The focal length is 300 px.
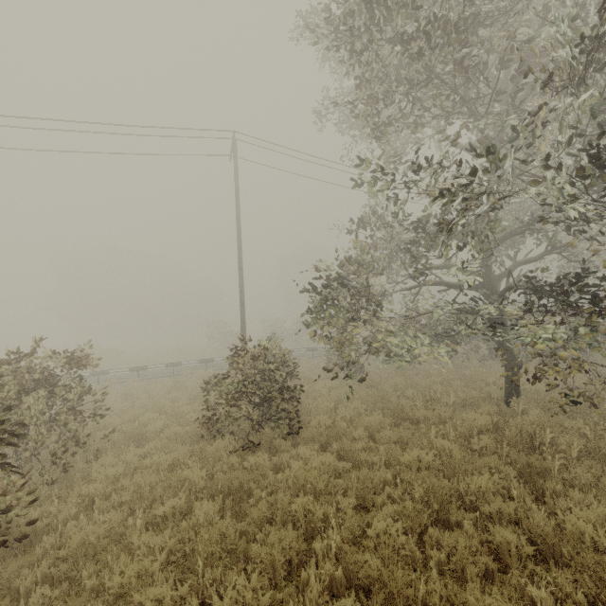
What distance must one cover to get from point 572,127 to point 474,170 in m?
1.55

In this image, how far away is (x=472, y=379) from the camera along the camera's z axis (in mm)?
13445

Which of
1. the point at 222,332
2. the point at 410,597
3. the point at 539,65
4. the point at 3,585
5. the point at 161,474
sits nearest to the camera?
the point at 410,597

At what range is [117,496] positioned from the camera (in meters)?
5.91

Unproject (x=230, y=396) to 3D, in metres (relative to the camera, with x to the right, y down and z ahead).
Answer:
(-1.74, 2.24, 7.29)

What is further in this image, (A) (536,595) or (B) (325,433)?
(B) (325,433)

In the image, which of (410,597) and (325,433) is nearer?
(410,597)

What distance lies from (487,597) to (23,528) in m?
6.15

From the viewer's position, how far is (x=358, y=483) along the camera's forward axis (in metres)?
5.66

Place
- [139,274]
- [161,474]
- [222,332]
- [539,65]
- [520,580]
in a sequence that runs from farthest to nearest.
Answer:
1. [139,274]
2. [222,332]
3. [539,65]
4. [161,474]
5. [520,580]

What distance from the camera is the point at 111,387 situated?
15.7 meters

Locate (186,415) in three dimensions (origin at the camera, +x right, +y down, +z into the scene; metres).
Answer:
(-4.28, 4.11, 11.10)

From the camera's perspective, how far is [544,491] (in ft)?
17.7

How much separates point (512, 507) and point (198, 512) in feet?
16.3

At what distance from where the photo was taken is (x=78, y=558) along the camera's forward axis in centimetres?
432

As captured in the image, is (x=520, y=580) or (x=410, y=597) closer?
(x=410, y=597)

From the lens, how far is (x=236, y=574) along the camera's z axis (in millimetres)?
3814

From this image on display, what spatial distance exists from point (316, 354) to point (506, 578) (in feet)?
68.8

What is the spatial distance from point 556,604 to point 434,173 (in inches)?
225

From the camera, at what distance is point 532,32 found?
6066 mm

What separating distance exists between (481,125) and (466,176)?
186 inches

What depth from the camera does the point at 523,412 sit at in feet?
29.0
